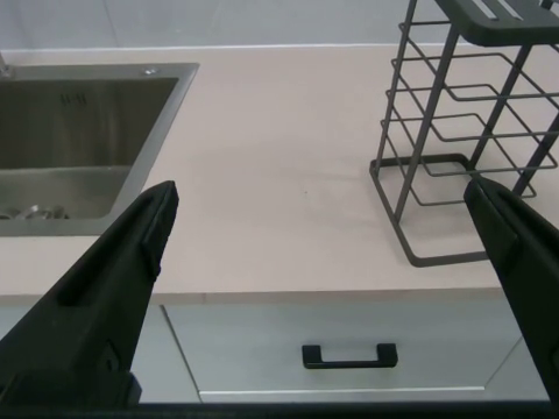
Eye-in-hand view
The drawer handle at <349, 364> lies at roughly 40 centimeters from the camera.
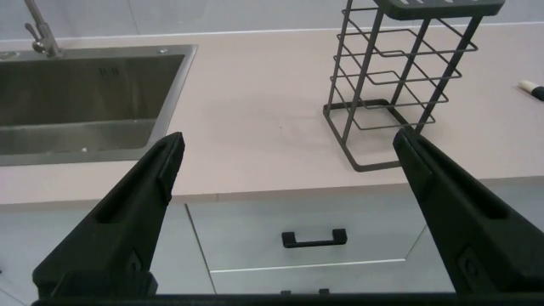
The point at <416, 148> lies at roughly 11 centimeters from the camera.
